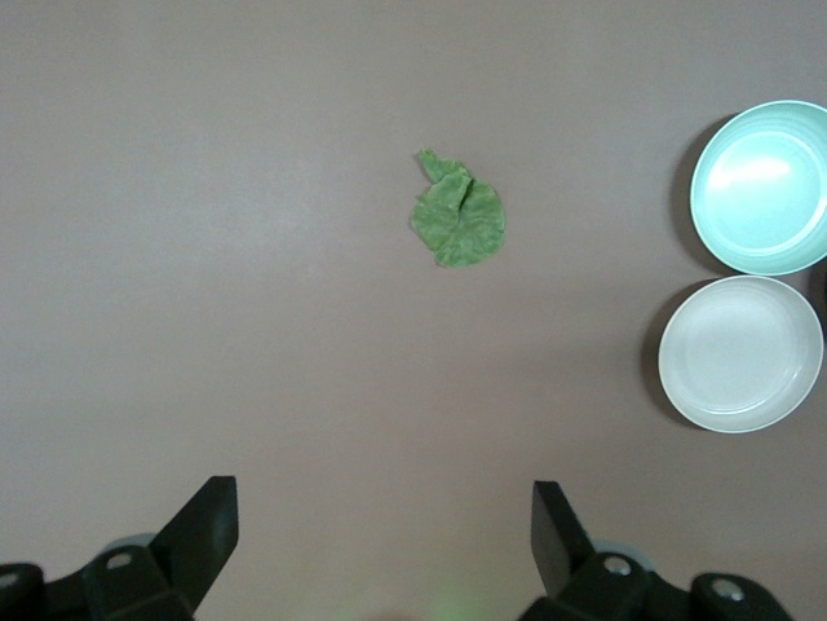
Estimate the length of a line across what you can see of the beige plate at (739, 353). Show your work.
Physical size ≈ 19.8 cm
Edge pixels: (741, 276), (741, 432)
Size in the image = 432 - 276 = 156 px
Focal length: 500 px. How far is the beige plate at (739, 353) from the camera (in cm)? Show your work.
Depth = focal length × physical size / size in the image = 500 × 19.8 / 156 = 63.5 cm
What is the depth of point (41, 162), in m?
0.615
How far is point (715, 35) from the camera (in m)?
0.575
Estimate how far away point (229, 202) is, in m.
0.617
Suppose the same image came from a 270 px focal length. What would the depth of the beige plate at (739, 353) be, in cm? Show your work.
Depth = focal length × physical size / size in the image = 270 × 19.8 / 156 = 34.3 cm
